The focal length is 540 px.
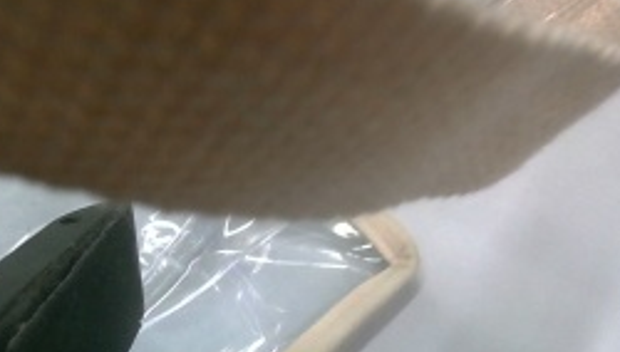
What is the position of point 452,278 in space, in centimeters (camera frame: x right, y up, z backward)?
(4.7, -3.4, -17.5)

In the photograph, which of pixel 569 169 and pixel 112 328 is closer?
pixel 112 328

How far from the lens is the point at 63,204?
0.182m

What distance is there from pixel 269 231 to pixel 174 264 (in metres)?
0.031

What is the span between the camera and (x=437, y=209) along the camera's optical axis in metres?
0.197

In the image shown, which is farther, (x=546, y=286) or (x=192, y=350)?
(x=546, y=286)

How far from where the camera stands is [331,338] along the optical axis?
0.146 metres

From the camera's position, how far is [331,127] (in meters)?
0.031

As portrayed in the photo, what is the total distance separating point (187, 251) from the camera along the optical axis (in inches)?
6.57

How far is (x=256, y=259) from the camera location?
0.553ft

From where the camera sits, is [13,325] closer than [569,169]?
Yes

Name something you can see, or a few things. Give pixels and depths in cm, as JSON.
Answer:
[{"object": "beige strap", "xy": [177, 50], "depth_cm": 2.7}]

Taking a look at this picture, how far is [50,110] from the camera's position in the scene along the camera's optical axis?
2.9 cm

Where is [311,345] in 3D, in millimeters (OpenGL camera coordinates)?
(0, -45, -143)

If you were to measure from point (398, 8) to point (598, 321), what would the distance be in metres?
0.178

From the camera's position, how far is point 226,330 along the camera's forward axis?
0.495 feet

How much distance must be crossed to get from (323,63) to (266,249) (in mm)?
147

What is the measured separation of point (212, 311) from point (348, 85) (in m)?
0.136
